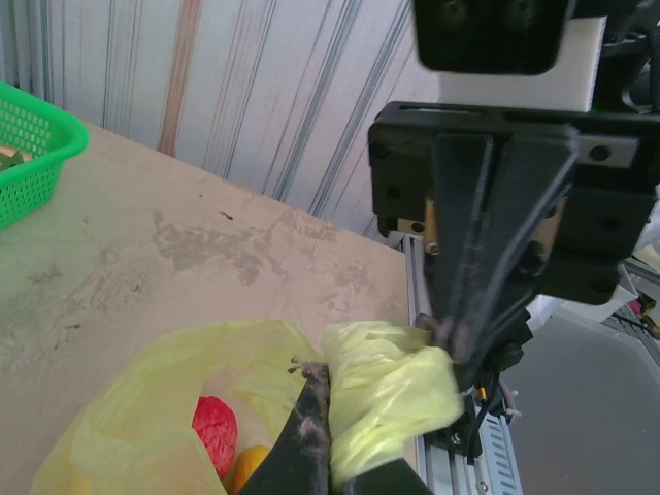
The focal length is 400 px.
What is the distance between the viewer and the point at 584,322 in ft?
2.57

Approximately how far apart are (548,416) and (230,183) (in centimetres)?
59.6

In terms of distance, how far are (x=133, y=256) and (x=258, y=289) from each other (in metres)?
0.16

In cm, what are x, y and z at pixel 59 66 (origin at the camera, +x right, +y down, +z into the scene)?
(-45.2, -30.3, 67.4)

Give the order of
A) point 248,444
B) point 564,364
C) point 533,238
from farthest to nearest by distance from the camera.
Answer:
1. point 564,364
2. point 248,444
3. point 533,238

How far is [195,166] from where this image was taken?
0.75 m

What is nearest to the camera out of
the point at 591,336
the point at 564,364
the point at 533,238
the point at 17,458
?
the point at 533,238

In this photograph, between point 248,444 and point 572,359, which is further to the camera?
point 572,359

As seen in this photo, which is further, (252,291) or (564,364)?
(564,364)

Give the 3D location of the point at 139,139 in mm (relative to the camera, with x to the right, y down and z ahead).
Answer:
(-342, -193, 734)

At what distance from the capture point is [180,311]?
17.72 inches

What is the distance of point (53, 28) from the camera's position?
64.1cm

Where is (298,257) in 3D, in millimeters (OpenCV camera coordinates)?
(-41, 18, 603)

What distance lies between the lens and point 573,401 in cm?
59.1

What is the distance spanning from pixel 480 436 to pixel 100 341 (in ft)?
1.40

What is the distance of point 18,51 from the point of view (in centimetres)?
64.6

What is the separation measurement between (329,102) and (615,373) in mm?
674

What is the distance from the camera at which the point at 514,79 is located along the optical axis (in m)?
0.14

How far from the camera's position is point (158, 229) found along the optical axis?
21.02 inches

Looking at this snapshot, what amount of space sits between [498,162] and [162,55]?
0.67m

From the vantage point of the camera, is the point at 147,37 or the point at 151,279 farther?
the point at 147,37

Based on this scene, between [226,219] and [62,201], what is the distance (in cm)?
21.1

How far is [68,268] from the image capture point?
43.6cm
